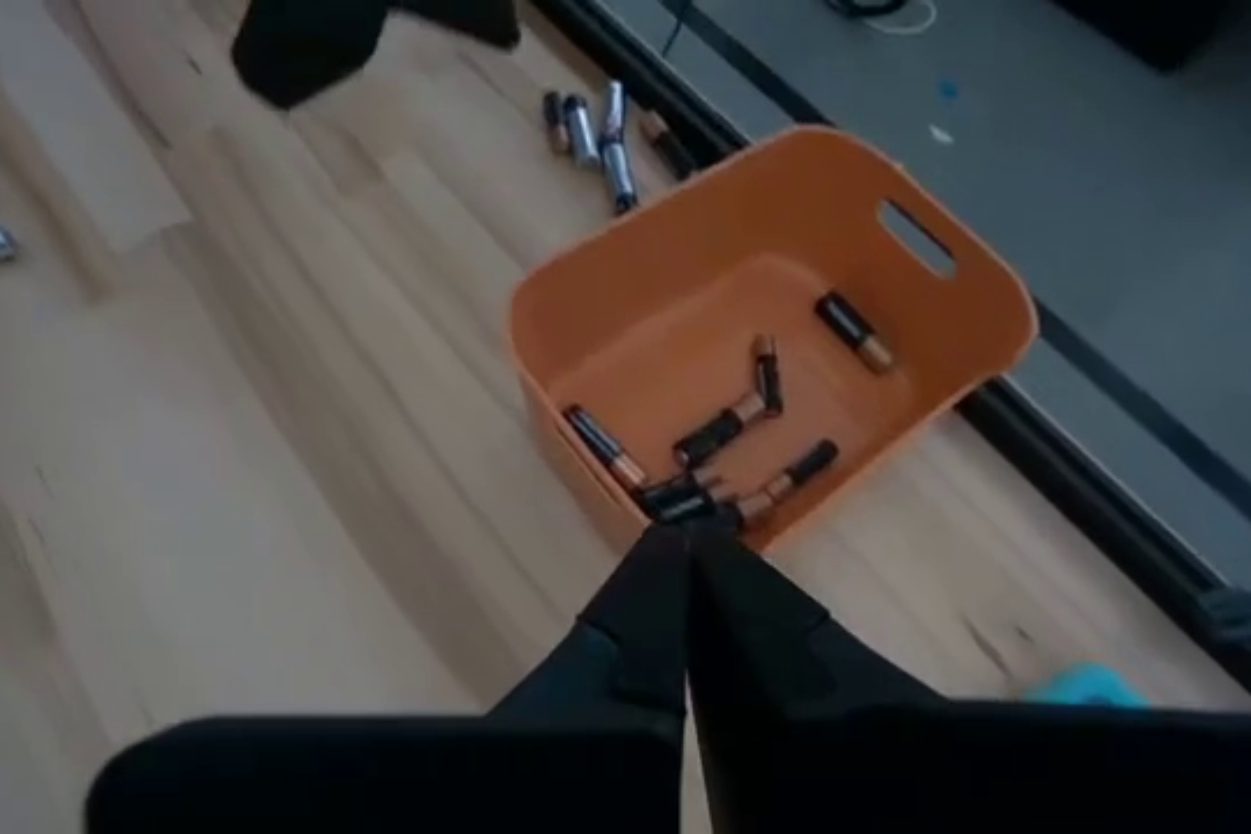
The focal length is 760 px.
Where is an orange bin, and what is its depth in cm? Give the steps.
Location: (640, 313)
Endpoints: (659, 202), (861, 474)
Size in the image = √((861 - 659)² + (474 - 202)²) = 339 px
True size ≈ 15.5 cm
Distance = focal length · true size / size in the image = 760 · 15.5 / 339 = 34.7 cm
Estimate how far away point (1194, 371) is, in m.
1.50
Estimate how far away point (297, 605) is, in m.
0.31
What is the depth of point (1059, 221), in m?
1.65
